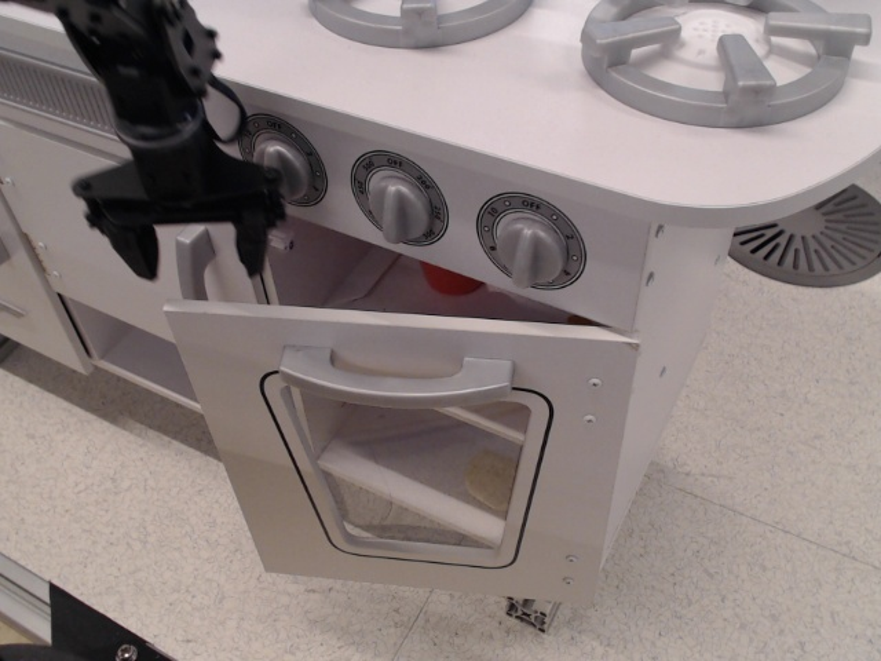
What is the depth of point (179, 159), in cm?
39.2
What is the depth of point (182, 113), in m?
0.373
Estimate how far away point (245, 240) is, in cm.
44.1
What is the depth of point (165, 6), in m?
0.315
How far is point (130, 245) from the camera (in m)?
0.436
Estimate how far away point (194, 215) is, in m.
0.435
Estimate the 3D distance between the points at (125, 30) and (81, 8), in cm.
2.3
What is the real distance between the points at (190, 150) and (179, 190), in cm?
2.9
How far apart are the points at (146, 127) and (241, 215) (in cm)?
7.2
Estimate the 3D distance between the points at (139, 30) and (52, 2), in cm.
3.1
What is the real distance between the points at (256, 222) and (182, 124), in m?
0.069
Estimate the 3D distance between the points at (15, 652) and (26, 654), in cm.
0.4
